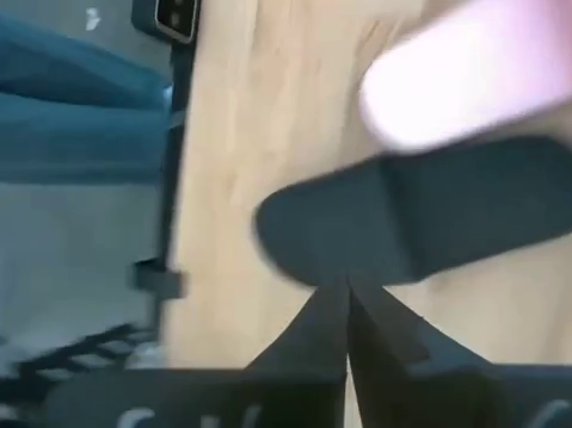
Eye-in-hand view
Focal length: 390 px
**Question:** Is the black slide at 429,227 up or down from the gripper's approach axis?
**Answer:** down

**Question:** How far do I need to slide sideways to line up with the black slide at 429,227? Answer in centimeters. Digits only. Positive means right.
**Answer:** 7.6

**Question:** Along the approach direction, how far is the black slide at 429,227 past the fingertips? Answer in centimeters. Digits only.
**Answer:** 17.1

